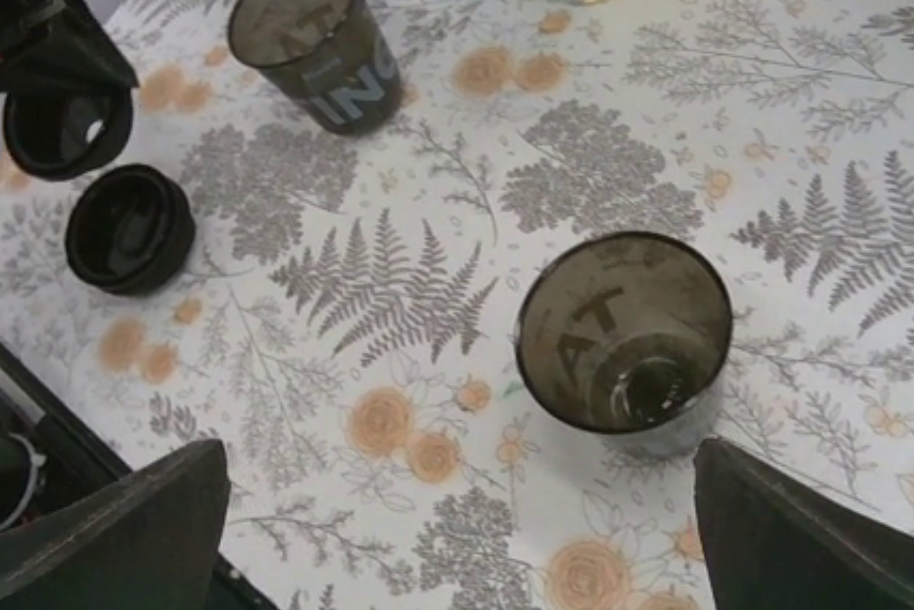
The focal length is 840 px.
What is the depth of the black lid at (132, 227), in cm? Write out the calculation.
True size ≈ 8.7 cm
Endpoints: (102, 290), (160, 173)
Size in pixels = √((160 − 102)² + (290 − 173)²) = 131 px
Distance from the camera = focal length × true size ÷ size in pixels = 840 × 8.7 ÷ 131 = 55.8 cm
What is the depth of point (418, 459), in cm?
45.7
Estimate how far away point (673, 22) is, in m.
0.50
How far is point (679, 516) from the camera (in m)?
0.40
